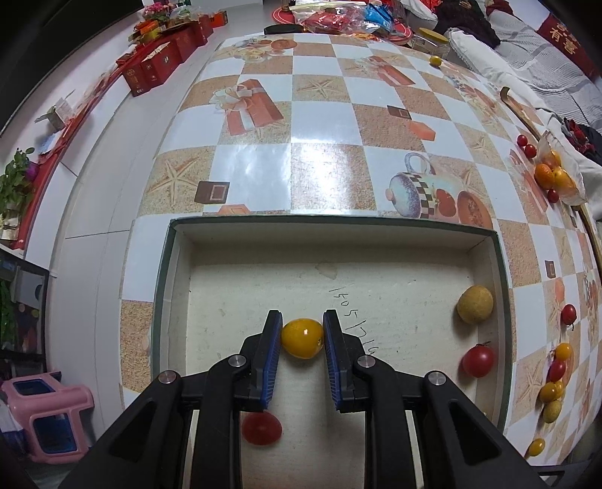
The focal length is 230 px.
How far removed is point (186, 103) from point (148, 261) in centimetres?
18.5

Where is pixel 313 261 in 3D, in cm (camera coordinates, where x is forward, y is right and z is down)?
(14.2, 0.6, 0.3)

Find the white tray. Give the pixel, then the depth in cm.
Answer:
(331, 225), 12.3 cm

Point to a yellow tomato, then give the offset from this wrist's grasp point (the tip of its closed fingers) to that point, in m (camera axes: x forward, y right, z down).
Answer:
(302, 338), offset (-0.022, 0.000, 0.005)

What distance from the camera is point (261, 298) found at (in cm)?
13.5

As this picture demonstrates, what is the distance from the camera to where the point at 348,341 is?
9.1cm

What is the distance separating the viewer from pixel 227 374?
0.220ft

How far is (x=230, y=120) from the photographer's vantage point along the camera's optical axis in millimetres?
185

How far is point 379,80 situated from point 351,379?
31.5 cm

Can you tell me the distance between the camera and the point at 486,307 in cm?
11.1

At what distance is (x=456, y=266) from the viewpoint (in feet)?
0.471

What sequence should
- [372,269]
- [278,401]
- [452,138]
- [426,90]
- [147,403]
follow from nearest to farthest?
[147,403]
[278,401]
[372,269]
[452,138]
[426,90]

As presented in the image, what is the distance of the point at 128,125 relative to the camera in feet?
3.200

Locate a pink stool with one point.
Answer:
[45, 417]

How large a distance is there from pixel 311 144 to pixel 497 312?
0.631 feet

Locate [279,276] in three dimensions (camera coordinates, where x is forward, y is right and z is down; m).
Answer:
(0.139, -0.014, 0.012)

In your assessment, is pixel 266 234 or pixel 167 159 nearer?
pixel 266 234

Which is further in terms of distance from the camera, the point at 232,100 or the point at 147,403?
the point at 232,100

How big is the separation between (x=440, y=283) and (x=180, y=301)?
0.170 metres

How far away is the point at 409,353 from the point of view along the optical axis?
0.409 feet
